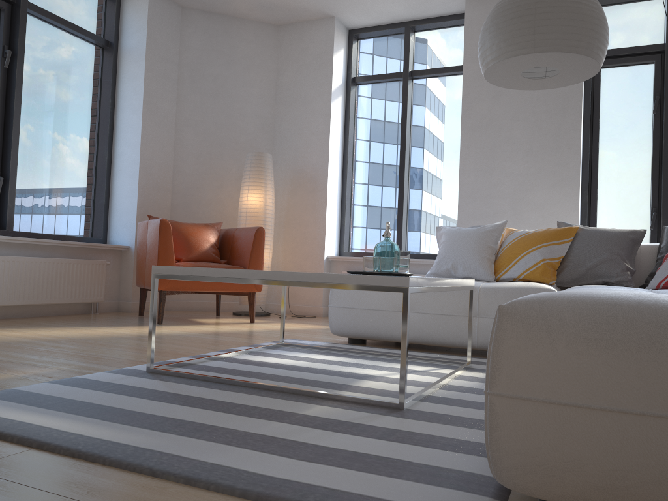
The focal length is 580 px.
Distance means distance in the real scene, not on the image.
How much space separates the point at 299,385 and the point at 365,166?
4.14 metres

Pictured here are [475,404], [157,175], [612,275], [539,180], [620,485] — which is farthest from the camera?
[157,175]

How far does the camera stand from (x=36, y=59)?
4798 mm

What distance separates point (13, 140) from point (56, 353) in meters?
2.45

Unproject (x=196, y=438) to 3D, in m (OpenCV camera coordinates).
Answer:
(-0.35, 0.48, 1.48)

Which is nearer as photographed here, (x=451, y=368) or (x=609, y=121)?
(x=451, y=368)

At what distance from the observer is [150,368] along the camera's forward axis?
233 centimetres

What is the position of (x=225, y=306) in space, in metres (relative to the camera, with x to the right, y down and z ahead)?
(-1.09, 0.57, 5.80)

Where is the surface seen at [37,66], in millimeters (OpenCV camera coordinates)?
(-2462, -1525, 4804)

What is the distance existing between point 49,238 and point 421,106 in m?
3.67

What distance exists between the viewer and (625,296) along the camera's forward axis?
3.63 feet

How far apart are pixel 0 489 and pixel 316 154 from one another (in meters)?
4.90

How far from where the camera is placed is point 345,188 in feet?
19.7

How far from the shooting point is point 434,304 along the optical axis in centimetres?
334

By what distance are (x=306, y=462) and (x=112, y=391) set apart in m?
0.93

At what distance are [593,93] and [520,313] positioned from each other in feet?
15.6

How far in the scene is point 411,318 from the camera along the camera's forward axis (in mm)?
3397

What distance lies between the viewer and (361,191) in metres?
6.07

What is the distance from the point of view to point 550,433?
105cm

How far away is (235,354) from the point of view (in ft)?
9.44

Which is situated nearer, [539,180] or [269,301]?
[539,180]

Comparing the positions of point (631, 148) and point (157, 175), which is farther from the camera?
point (157, 175)

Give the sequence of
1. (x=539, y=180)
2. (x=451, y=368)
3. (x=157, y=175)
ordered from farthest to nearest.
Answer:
(x=157, y=175) > (x=539, y=180) > (x=451, y=368)
